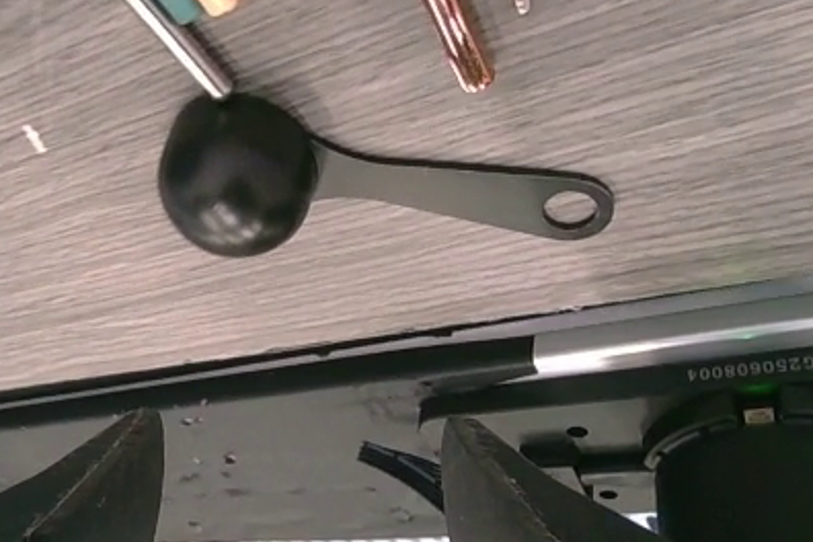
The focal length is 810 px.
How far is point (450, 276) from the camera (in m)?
0.215
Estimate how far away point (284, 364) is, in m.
0.276
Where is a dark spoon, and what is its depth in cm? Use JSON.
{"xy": [243, 171], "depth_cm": 17.6}
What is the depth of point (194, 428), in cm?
31.2
